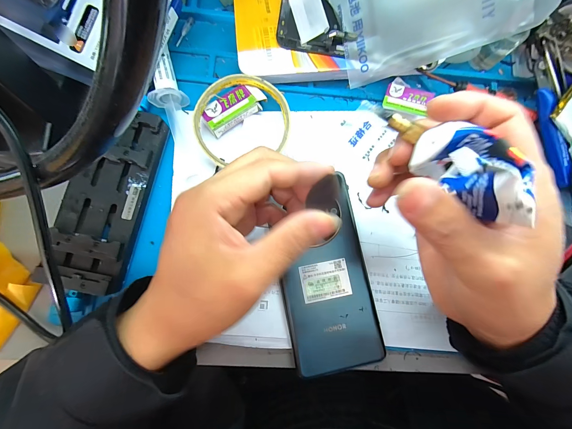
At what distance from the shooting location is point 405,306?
22.6 centimetres

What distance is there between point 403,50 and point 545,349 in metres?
0.226

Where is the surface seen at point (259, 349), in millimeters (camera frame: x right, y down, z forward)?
(-23, 114, 220)

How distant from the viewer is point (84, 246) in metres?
0.201

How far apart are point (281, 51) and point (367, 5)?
76 mm

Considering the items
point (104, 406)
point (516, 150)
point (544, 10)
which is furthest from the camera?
point (544, 10)

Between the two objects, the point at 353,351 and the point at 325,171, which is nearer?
the point at 325,171

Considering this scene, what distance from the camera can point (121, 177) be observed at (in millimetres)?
217

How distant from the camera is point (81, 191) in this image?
0.213m

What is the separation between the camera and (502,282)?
0.116 m

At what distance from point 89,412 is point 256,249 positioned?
0.133 m

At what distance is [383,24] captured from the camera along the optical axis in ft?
0.693

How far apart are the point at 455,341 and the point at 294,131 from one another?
211 mm

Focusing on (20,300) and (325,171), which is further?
(20,300)

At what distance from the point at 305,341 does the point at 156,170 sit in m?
0.191

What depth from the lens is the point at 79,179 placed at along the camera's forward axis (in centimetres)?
21.3

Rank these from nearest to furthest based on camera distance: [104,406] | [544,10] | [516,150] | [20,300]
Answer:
[516,150] → [104,406] → [544,10] → [20,300]

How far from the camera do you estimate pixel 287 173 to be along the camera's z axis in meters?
0.149

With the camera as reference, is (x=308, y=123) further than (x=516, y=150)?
Yes

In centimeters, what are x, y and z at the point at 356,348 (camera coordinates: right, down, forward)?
(5.8, 11.0, 21.2)

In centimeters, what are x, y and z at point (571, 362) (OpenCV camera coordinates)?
(14.7, 7.6, 13.3)

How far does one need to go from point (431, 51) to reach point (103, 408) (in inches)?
13.17

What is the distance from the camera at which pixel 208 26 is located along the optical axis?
0.844ft
